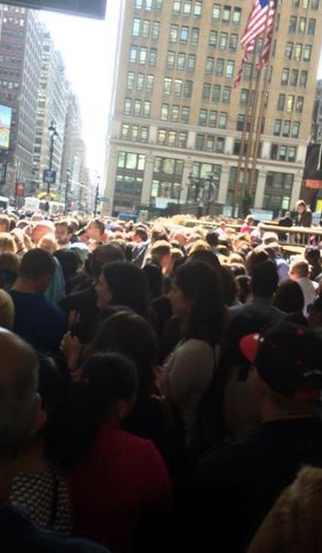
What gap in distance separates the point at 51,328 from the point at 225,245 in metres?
6.50

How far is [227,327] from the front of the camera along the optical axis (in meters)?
4.35

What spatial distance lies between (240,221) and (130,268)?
1111 inches

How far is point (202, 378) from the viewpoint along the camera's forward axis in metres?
3.83

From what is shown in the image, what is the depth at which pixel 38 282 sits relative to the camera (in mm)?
4768

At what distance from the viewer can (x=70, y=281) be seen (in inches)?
269

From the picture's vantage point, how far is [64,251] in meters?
7.75

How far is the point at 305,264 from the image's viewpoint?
7805mm

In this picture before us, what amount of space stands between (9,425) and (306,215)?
19048 mm

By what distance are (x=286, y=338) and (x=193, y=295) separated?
5.22 feet

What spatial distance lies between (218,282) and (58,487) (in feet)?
8.19

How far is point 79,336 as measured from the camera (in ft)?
15.1

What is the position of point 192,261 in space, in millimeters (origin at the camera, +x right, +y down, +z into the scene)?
(206, -98, 4601)

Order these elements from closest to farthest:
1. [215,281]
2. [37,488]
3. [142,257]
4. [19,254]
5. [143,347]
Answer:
[37,488], [143,347], [215,281], [19,254], [142,257]

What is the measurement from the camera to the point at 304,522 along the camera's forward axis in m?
1.30

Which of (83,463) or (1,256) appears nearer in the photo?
(83,463)

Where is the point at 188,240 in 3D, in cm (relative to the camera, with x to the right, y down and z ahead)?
(48, -64, 1227)

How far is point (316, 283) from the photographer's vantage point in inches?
341

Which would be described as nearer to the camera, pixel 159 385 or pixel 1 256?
pixel 159 385

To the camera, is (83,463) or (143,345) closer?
(83,463)

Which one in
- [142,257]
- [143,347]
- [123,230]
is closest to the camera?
[143,347]

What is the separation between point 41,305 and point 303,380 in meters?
2.37

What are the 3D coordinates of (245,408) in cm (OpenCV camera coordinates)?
(46, 72, 380)
